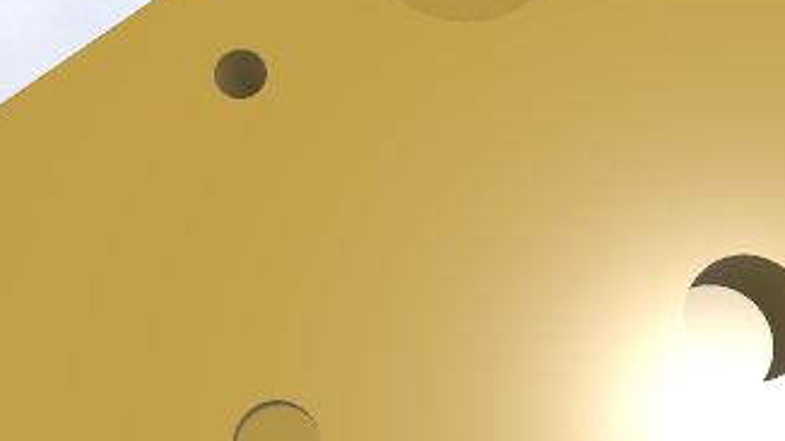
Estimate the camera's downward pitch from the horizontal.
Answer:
75 deg.
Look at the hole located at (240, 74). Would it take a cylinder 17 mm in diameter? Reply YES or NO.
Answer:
NO.
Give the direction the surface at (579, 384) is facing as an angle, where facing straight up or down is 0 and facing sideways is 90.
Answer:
0 deg.
